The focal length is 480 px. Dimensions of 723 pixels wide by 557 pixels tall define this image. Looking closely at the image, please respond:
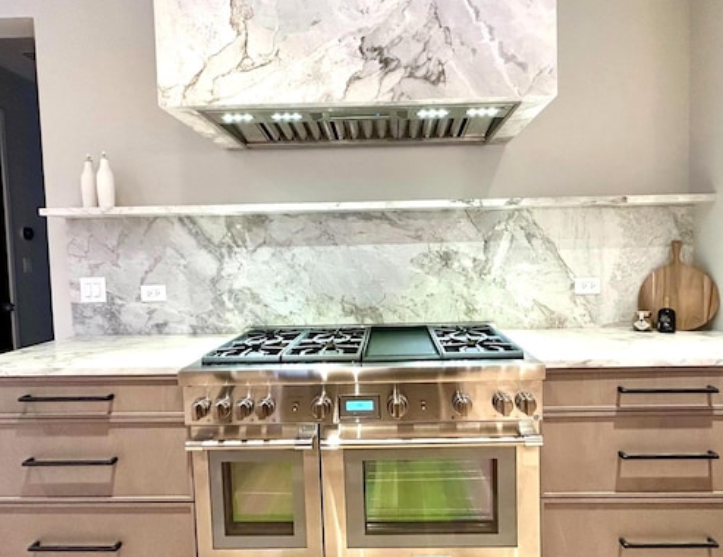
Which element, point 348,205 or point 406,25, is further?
point 348,205

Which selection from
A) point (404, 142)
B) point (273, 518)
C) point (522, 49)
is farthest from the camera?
point (404, 142)

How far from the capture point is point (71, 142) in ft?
7.66

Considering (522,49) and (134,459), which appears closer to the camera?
(522,49)

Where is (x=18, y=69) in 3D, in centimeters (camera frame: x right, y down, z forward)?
(-269, -165, 372)

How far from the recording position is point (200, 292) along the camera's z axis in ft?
7.76

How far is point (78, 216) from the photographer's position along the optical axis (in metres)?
2.27

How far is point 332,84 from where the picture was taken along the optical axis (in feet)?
5.26

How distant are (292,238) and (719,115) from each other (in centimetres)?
198

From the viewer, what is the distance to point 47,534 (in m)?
1.89

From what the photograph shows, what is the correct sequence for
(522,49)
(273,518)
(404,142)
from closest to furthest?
1. (522,49)
2. (273,518)
3. (404,142)

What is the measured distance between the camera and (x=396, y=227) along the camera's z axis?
2.29 meters

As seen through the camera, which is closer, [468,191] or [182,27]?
[182,27]

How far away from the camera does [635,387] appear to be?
5.60ft

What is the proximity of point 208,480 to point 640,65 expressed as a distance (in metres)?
2.58

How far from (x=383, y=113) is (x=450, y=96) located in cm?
28

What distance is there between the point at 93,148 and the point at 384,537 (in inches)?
85.4

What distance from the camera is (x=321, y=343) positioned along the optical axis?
195cm

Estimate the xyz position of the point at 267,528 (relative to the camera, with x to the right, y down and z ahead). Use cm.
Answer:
(-34, 90, 182)

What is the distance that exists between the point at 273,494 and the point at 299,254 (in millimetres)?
1042

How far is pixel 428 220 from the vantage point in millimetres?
2277

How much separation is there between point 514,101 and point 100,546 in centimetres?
220

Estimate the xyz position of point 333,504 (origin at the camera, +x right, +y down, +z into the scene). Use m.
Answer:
(-0.10, 0.80, 1.78)
